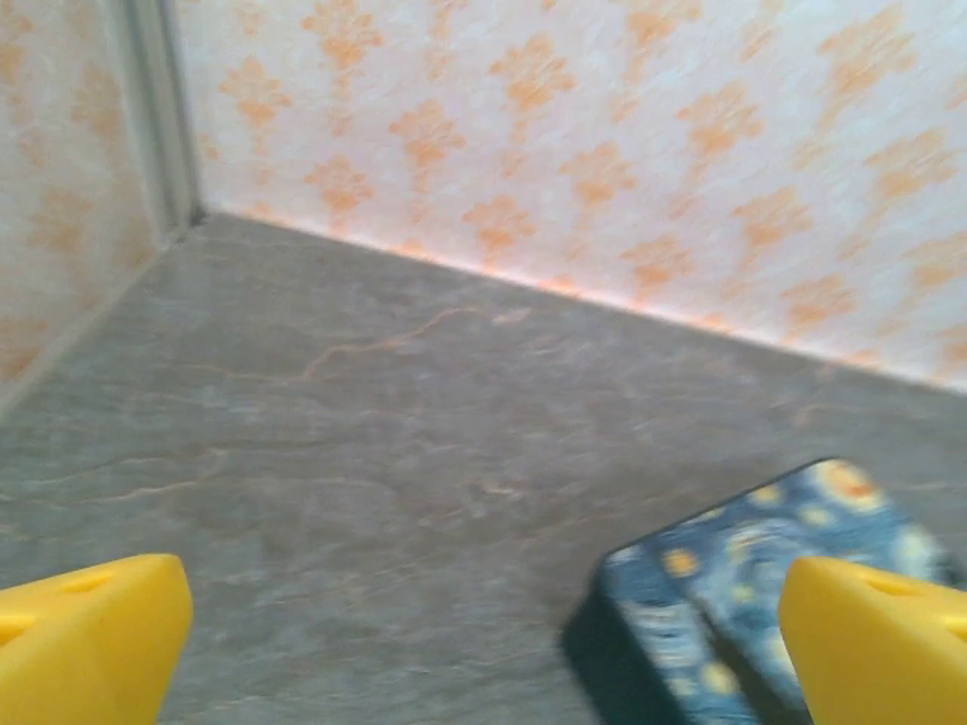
Approach-axis distance from fingertips to the starry-print box at (673, 641), please. (Unit: inches) Roughly is fine. Write numbers in words.
four inches
To aim at the starry-print box at (673, 641), must I shift up or down in what my camera sees?
down
How far should the hand move laterally to line up with the starry-print box at (673, 641) (inches)? Roughly is fine. Write numbers in words.
three inches right
